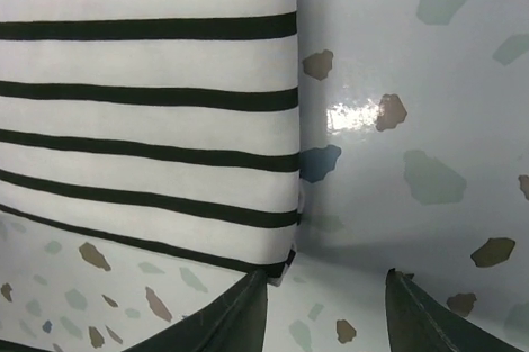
Does the direction the gripper faces take it within 34 millimetres of the striped cloth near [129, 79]? True or false? False
What's the distance from my viewpoint to the striped cloth? Measure in mm. A rough figure will do. Just the number. 135
